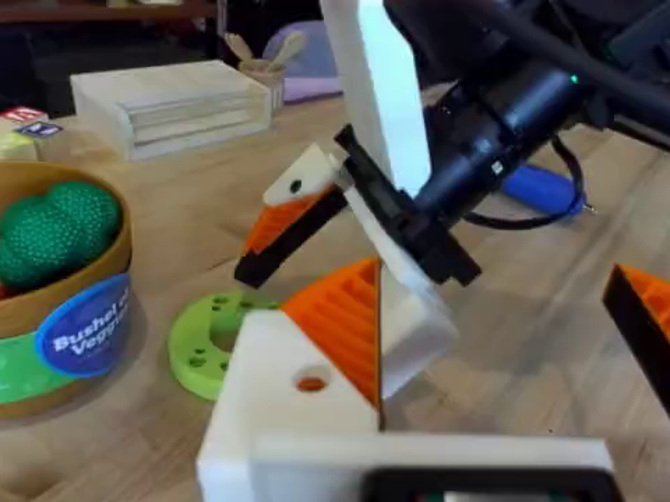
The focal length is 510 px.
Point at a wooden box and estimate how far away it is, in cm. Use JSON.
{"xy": [170, 109], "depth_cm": 55.3}
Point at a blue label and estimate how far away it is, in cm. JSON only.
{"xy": [80, 335], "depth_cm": 26.8}
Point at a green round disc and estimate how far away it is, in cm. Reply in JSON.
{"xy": [210, 320], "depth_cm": 34.7}
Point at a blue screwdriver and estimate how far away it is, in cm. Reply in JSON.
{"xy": [539, 187], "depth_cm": 57.8}
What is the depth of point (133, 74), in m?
0.584
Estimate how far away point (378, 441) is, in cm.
9.1
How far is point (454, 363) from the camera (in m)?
0.383
